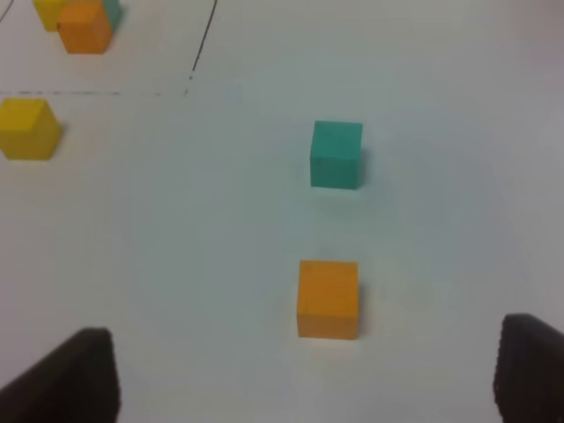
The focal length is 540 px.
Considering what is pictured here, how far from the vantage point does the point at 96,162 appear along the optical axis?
0.48m

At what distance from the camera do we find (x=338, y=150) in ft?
1.42

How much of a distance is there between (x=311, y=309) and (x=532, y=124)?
0.29 meters

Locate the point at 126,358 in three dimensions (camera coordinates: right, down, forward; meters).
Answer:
(-0.108, 0.100, 0.372)

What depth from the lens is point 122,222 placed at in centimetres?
44.2

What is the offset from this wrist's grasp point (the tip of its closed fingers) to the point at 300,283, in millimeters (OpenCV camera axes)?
(8, 18, 241)

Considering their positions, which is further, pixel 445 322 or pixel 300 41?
pixel 300 41

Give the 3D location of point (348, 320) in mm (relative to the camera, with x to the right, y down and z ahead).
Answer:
(42, 70, 350)

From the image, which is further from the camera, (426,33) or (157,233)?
(426,33)

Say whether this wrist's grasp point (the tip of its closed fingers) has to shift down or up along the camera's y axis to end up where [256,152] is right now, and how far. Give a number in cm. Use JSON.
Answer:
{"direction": "up", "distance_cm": 8.5}

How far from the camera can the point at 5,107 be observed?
48.2 cm

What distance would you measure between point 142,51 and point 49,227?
238mm

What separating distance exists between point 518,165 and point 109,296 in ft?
1.16

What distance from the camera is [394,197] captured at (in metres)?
0.45

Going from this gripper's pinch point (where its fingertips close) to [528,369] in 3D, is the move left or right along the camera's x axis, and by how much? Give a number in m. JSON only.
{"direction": "right", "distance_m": 0.045}

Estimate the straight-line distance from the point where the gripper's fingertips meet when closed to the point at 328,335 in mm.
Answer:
255

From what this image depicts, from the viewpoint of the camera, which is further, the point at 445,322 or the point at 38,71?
the point at 38,71

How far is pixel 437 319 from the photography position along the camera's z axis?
1.246ft

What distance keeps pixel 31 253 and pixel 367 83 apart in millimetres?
345

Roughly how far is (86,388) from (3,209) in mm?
402

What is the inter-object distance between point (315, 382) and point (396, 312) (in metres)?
0.08

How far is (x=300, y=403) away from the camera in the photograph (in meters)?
0.35

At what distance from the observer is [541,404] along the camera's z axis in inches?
3.98

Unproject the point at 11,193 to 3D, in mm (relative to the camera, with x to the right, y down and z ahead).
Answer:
(-232, -16, 463)

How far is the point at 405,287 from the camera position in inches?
15.60
